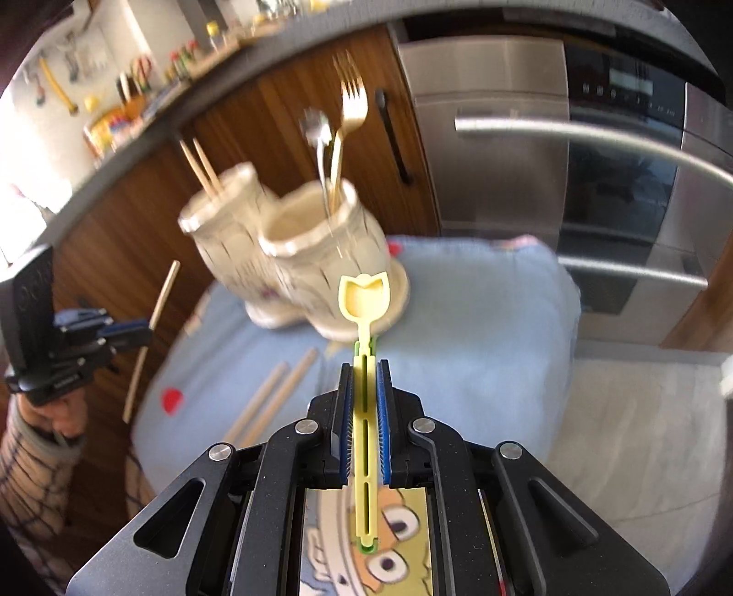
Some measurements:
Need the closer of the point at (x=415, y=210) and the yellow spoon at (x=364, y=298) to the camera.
the yellow spoon at (x=364, y=298)
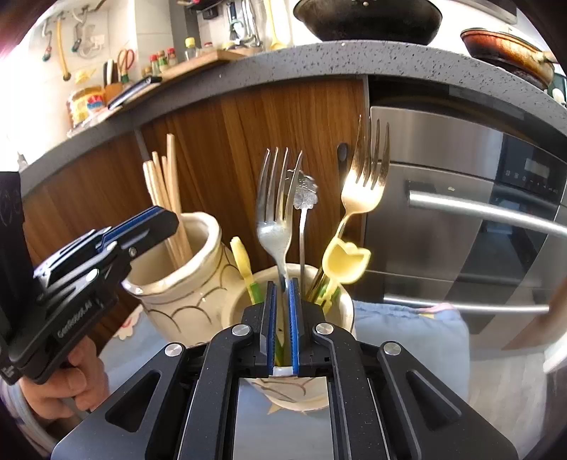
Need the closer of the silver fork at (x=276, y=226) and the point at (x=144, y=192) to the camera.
the silver fork at (x=276, y=226)
